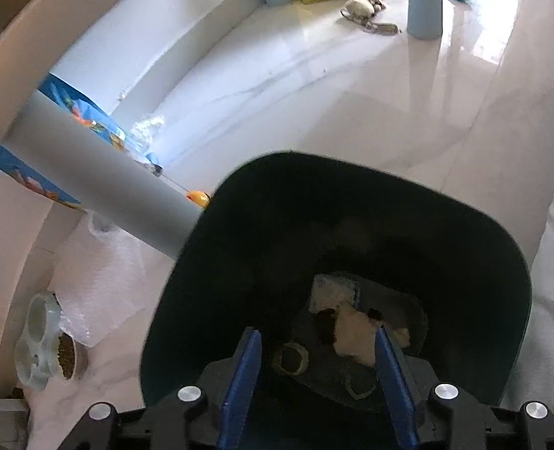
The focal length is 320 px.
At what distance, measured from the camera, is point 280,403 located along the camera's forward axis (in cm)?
30.9

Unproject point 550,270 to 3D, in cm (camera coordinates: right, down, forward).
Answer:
(19.2, 2.8, 15.8)

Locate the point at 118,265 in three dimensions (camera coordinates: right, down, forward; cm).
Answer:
(-33.2, 7.5, 58.9)

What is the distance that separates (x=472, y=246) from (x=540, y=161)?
0.41 metres

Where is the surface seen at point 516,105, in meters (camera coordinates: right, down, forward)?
(0.446, -0.246, 0.442)

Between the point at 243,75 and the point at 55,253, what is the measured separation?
2.100 feet

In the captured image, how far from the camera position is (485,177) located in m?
0.42

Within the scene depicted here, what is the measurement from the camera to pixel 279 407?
0.977ft

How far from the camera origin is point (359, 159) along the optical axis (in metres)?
0.50

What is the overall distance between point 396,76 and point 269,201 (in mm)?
473

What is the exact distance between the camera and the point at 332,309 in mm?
409

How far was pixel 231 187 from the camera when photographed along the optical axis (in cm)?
22.0

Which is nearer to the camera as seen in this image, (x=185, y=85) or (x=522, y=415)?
(x=522, y=415)

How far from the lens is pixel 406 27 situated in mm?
590

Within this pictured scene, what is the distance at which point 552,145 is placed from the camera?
0.39 meters

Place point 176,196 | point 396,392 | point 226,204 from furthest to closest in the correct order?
1. point 176,196
2. point 226,204
3. point 396,392

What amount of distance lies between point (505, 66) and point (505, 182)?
308 millimetres

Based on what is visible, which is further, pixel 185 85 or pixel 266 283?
pixel 185 85

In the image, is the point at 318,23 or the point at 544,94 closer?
the point at 544,94

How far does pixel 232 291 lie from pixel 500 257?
214mm

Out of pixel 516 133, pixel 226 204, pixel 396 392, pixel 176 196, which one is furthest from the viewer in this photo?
pixel 516 133

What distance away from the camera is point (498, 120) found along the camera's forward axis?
0.45 metres

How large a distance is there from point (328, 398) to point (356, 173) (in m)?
0.32
